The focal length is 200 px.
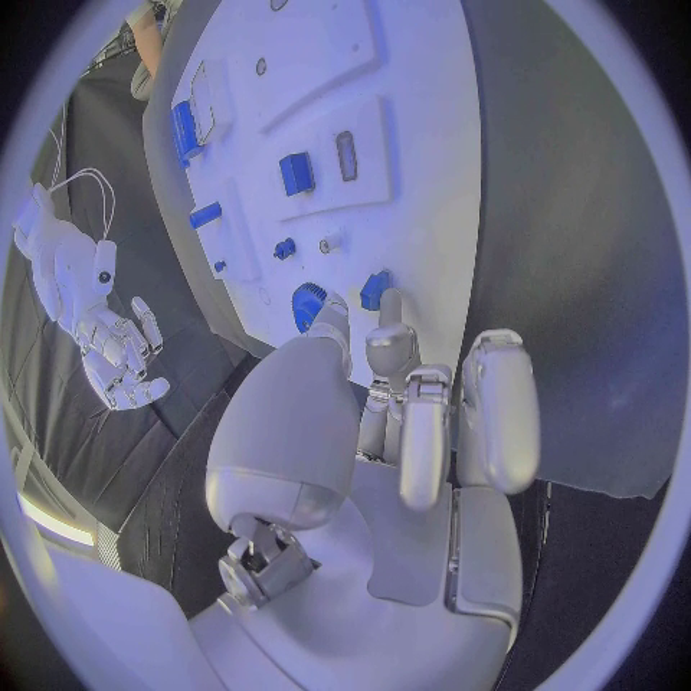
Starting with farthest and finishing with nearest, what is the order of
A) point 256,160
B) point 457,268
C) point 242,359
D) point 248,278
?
point 242,359, point 248,278, point 256,160, point 457,268

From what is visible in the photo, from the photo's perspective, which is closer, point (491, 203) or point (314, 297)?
point (491, 203)

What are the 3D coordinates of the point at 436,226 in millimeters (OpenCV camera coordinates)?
(53, -57, 99)

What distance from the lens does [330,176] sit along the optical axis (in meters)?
0.110

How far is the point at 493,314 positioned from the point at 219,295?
468 millimetres

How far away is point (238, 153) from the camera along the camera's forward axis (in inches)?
5.46

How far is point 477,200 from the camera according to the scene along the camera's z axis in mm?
79

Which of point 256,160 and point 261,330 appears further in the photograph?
point 261,330

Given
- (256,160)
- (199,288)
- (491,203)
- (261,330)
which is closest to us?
(491,203)

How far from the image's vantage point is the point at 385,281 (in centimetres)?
12.9

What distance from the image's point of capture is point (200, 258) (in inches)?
13.32

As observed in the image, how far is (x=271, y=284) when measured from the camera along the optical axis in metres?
0.227

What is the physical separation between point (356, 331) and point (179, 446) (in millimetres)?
1200

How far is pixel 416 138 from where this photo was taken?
0.078 m

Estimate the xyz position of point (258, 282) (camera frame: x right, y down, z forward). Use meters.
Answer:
(-0.121, -0.070, 0.242)

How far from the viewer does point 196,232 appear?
29.1 cm

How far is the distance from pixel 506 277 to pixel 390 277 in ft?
0.259

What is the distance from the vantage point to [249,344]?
40.7 cm

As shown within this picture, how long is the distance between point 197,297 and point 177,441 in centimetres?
81.1

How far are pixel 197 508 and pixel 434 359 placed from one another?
3.134 feet

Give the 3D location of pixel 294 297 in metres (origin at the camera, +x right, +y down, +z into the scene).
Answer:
(-0.055, -0.042, 0.194)

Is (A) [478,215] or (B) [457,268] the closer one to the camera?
(A) [478,215]

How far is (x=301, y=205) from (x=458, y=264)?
118 millimetres
